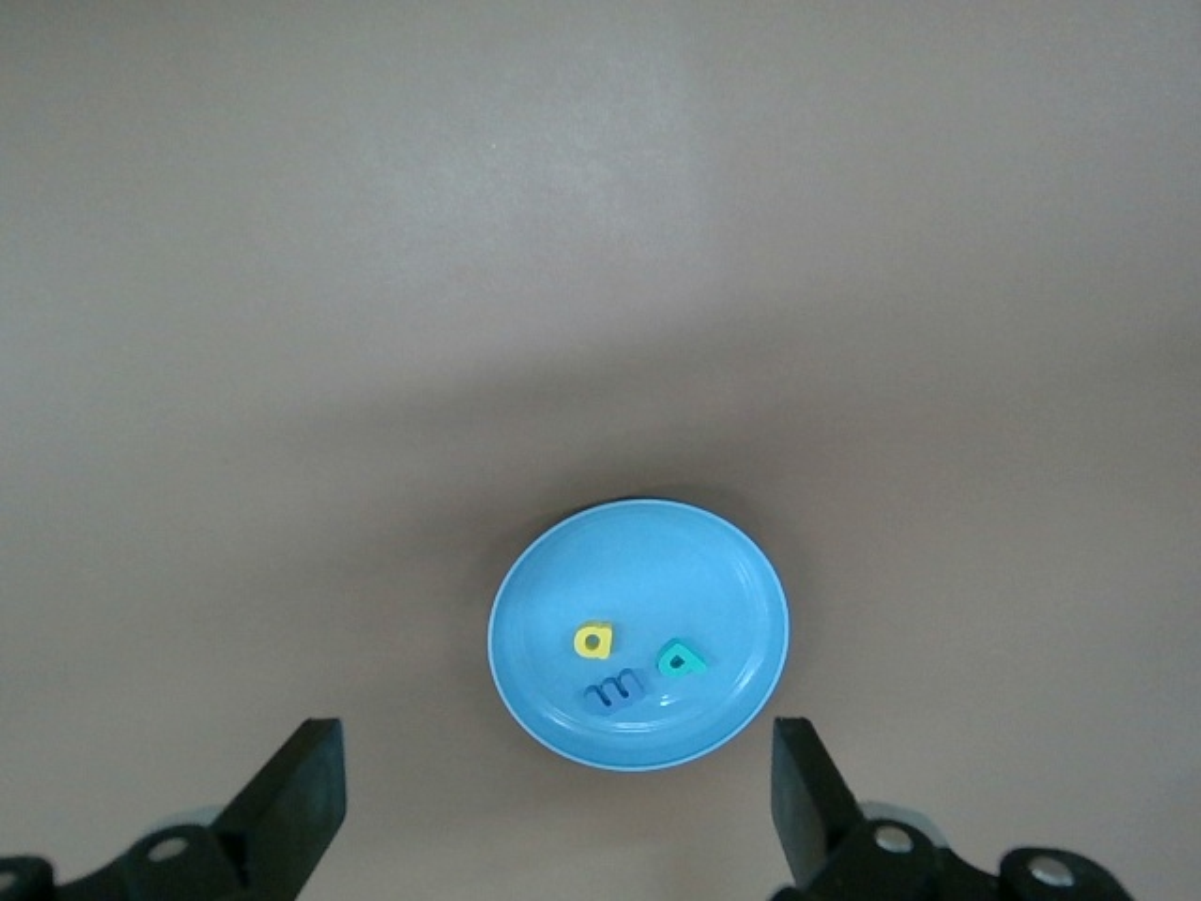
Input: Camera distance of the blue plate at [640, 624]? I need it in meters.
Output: 0.494 meters.
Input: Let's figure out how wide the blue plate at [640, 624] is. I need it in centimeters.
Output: 19.6 centimeters.
